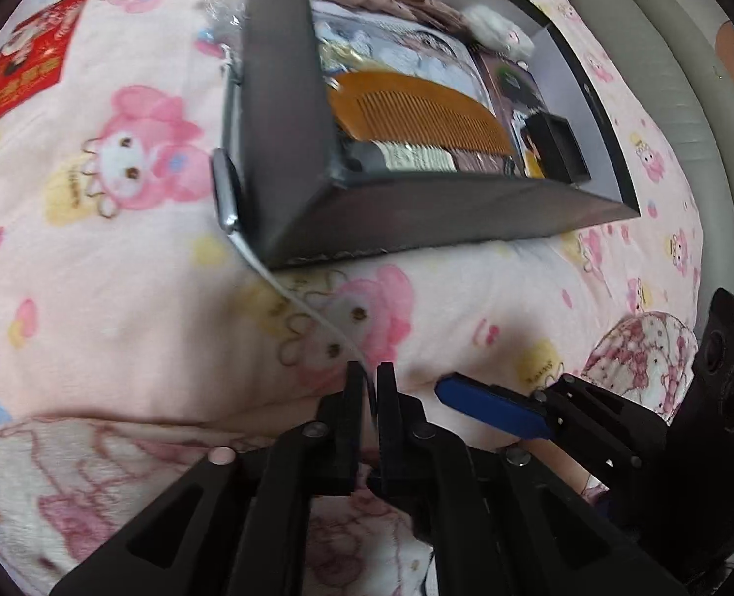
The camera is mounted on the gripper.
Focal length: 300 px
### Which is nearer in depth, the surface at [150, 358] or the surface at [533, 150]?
Depth-wise, of the surface at [150, 358] and the surface at [533, 150], the nearer is the surface at [150, 358].

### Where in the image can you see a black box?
[281, 135]

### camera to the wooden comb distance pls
From the look of it, the wooden comb is 12.4 cm from the camera.

